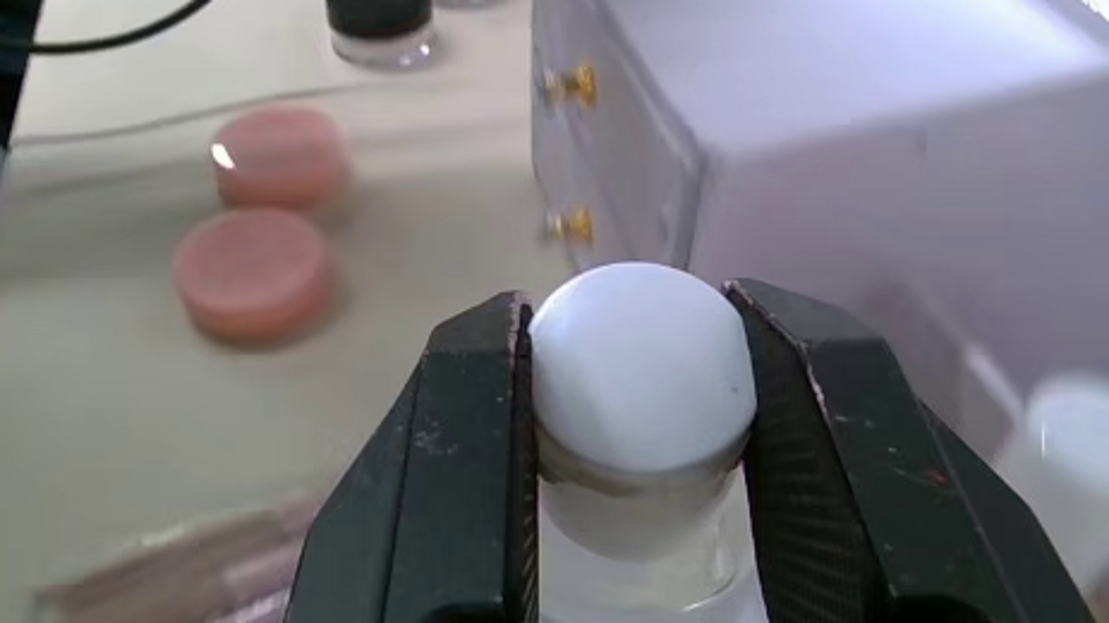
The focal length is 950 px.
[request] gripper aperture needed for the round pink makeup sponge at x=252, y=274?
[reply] 55 mm.
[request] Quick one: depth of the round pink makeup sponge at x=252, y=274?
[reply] 338 mm.
